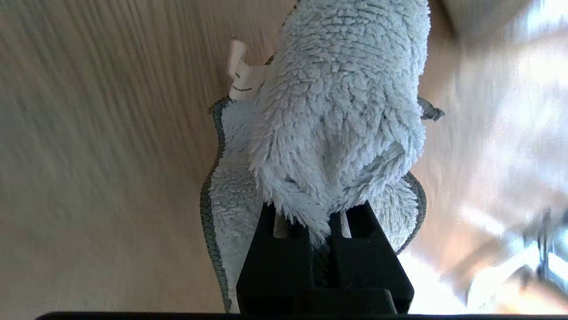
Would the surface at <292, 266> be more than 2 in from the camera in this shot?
Yes
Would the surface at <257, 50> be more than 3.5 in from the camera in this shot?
Yes
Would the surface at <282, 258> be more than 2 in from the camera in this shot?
Yes
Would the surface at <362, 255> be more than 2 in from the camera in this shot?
Yes
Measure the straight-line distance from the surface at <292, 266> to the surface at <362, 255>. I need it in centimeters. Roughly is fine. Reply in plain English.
From the surface at <292, 266> to the surface at <362, 255> it is 2 cm.
